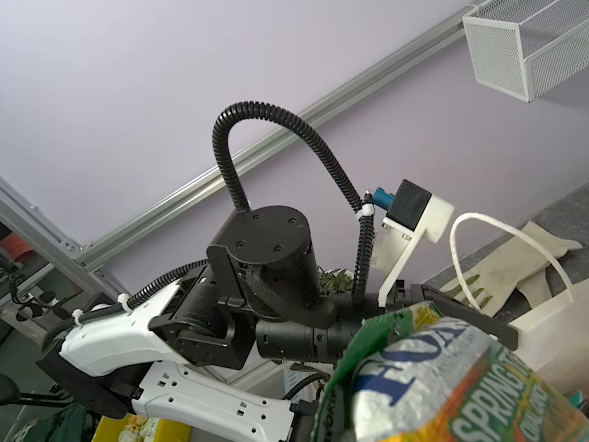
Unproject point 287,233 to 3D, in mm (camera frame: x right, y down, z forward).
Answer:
(-3, 8, 253)

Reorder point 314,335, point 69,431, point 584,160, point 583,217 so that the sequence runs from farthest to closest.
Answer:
point 69,431 → point 584,160 → point 583,217 → point 314,335

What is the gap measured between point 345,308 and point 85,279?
1.879 ft

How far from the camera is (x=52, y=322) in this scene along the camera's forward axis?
0.856m

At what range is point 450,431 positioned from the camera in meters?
0.073

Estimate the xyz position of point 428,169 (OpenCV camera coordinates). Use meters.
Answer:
(0.259, -0.092, 0.672)

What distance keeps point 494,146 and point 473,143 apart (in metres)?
0.046

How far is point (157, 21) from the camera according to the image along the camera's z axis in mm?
563

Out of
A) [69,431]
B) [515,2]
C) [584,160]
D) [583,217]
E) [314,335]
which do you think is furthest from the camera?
[69,431]

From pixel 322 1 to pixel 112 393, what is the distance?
1.855 feet

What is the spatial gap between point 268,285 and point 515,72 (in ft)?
1.485

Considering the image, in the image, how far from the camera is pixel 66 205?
67.1 centimetres

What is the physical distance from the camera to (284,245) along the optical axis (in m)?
0.245

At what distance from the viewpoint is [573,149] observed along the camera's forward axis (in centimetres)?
67.2

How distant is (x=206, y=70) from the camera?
590 millimetres

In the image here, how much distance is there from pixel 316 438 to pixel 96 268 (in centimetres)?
70.0

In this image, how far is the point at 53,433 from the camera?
123.4 centimetres

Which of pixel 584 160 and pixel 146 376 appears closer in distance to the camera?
pixel 146 376

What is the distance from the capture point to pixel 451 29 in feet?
1.820

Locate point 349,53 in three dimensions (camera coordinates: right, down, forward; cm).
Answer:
(9.2, -24.6, 58.3)

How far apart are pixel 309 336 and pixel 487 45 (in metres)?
0.479

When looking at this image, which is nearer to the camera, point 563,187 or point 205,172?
point 205,172

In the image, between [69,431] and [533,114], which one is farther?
[69,431]
